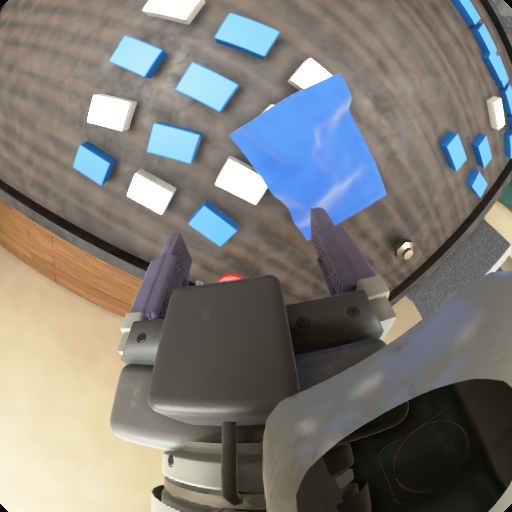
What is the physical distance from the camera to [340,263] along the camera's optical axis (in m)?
0.099

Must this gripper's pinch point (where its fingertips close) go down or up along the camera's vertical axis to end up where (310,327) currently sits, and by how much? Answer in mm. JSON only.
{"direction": "down", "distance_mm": 38}

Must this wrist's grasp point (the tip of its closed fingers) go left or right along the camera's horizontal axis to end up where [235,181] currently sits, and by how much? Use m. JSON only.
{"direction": "left", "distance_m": 0.026}

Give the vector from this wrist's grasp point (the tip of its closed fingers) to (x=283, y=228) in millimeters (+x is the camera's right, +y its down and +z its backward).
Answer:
(61, -39, -264)

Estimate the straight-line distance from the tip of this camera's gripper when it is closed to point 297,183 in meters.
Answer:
0.209

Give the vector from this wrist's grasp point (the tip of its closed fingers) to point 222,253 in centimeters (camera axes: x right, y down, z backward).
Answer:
(-6.4, 1.0, -29.5)

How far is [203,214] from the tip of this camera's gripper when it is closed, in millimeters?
226

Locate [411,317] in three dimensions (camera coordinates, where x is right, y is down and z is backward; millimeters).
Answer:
(1372, 543, -1497)

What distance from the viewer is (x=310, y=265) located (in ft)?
1.606

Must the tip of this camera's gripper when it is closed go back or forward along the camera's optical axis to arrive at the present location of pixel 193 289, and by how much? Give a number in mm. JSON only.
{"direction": "back", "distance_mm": 101}

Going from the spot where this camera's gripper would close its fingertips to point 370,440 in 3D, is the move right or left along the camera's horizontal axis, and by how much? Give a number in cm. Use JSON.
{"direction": "right", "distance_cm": 4.1}

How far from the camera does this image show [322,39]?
7.75 inches

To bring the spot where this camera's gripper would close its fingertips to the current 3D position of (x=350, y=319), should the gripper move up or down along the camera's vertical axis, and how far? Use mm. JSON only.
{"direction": "down", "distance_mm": 36}

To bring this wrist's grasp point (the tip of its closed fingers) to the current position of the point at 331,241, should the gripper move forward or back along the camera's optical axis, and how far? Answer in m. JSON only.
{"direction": "back", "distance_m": 0.044}

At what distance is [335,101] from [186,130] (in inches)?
8.81

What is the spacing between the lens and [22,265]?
124.5 centimetres

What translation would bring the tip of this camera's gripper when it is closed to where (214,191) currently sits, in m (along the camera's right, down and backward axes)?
(-0.066, -0.099, -0.205)

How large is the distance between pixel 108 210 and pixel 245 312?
447 millimetres

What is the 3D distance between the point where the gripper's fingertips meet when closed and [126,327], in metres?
0.103

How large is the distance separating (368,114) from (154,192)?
0.391m
